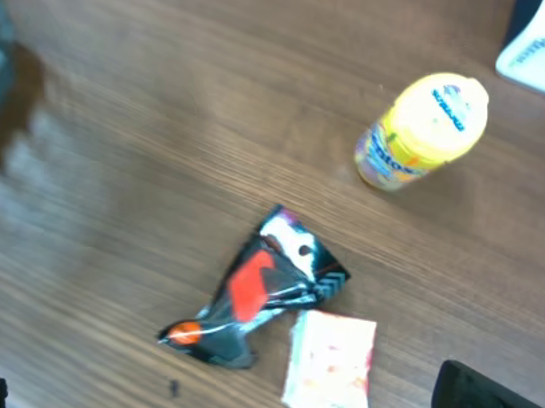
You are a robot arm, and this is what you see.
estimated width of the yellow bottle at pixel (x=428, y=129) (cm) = 5.5
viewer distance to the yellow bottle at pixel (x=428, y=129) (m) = 0.284
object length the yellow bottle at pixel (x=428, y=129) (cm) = 10.2
